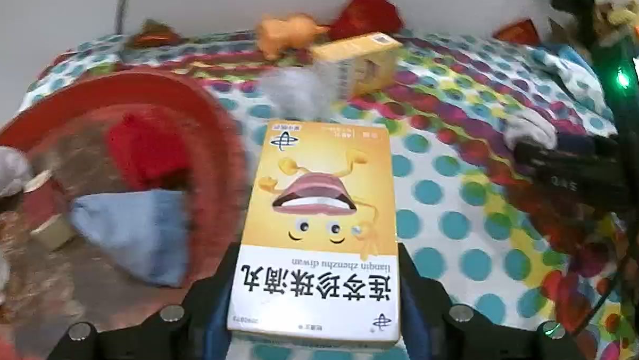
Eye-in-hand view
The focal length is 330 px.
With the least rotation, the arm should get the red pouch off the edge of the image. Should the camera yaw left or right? right
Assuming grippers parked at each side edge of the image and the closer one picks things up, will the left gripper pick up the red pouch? yes
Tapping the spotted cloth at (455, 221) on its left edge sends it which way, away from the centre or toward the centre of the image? away from the centre
